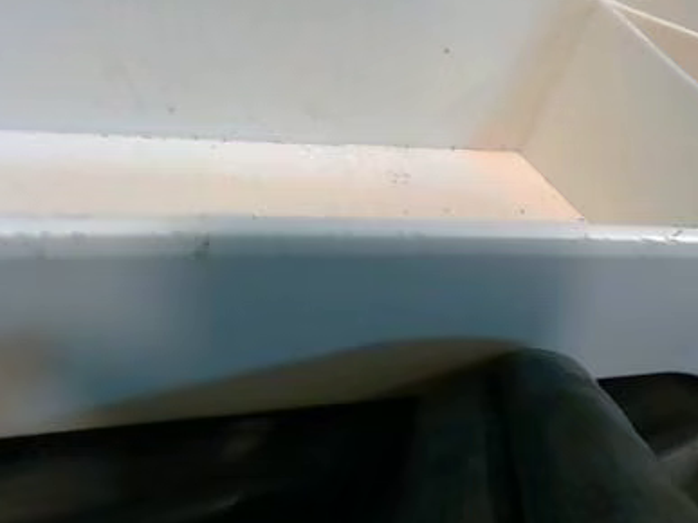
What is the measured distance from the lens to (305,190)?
115mm

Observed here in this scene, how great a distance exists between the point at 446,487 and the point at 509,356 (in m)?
0.024

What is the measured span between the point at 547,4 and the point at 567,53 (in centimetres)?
1.3

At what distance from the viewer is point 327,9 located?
10.4 cm

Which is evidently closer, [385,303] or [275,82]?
[385,303]

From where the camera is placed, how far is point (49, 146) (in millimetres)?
107

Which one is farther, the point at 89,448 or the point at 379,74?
the point at 379,74

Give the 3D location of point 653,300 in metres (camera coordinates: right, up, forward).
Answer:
(0.036, -0.005, 0.084)

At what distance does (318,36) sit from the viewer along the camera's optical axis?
0.351 feet

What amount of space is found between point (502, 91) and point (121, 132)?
0.203 ft

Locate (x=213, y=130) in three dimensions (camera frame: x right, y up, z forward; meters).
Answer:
(-0.020, 0.020, 0.116)

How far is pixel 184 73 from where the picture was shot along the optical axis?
0.106 metres

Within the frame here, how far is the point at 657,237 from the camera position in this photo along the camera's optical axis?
2.83 inches

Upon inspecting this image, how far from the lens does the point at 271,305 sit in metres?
0.067

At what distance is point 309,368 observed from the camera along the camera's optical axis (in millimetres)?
81

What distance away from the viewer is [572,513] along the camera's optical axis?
2.22 inches

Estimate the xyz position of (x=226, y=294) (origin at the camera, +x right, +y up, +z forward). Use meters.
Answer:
(-0.010, -0.003, 0.064)

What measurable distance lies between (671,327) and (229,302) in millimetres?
61

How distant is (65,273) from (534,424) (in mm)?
42

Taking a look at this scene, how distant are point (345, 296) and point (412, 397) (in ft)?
0.103

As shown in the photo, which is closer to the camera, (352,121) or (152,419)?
(152,419)
